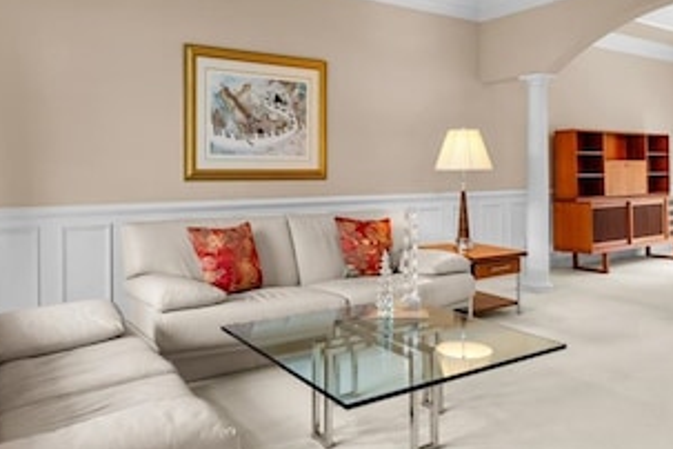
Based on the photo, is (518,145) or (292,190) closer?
(292,190)

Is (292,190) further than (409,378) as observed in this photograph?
Yes

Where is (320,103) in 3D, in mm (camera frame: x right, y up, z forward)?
(-118, 985, 4806)

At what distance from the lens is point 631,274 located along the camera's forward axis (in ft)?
21.0

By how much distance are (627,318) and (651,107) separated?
4.49m

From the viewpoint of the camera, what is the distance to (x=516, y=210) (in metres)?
6.31

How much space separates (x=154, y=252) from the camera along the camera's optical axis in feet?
12.4

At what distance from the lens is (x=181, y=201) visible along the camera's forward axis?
4.29m

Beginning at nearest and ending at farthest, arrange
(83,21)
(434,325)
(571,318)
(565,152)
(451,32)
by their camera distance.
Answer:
(434,325), (83,21), (571,318), (451,32), (565,152)

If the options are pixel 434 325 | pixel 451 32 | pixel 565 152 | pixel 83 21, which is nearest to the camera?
pixel 434 325

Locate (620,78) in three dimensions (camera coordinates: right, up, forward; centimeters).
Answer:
(365, 188, 753)

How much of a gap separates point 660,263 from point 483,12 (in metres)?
3.71

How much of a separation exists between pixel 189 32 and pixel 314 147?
50.7 inches

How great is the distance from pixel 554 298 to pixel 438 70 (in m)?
2.31

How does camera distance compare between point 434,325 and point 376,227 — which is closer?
point 434,325

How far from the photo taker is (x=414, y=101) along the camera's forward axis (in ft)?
17.7

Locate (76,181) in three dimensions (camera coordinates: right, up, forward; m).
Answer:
(-1.64, 0.29, 3.91)

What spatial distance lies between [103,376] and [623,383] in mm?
2626

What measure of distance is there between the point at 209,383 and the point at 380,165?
8.28 ft

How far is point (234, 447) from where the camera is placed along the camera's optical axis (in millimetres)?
1572

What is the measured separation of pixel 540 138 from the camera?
570cm

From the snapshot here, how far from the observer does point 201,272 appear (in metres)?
3.81

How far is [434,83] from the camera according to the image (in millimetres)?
5526
